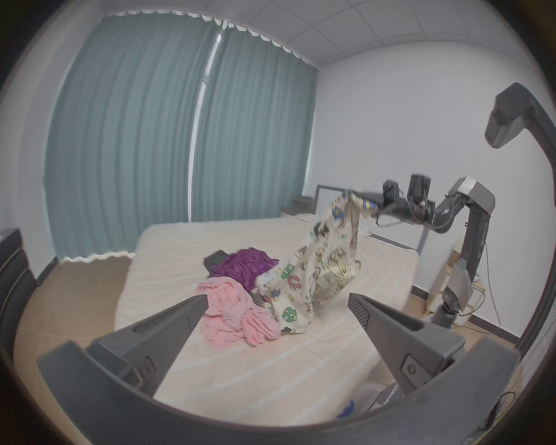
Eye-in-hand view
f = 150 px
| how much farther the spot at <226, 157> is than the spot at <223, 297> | 1.1 metres |
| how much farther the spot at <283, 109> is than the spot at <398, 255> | 0.7 metres |
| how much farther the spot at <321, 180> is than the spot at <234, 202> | 0.3 metres |
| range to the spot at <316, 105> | 1.9 metres |
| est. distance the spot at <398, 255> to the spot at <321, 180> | 1.4 metres |
